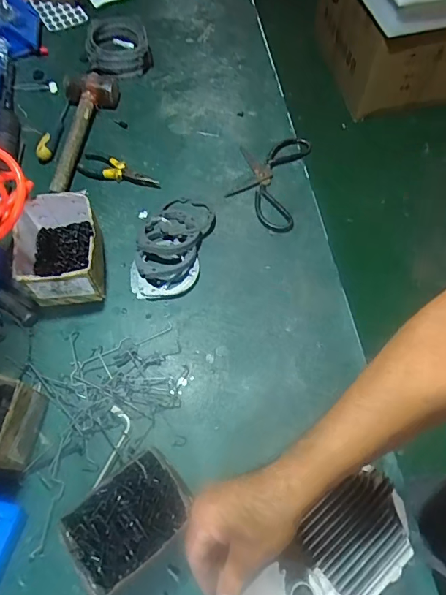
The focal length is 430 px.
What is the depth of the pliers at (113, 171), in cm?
79.3
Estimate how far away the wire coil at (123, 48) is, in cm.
88.5
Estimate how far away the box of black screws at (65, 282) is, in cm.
67.9
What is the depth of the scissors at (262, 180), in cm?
79.5
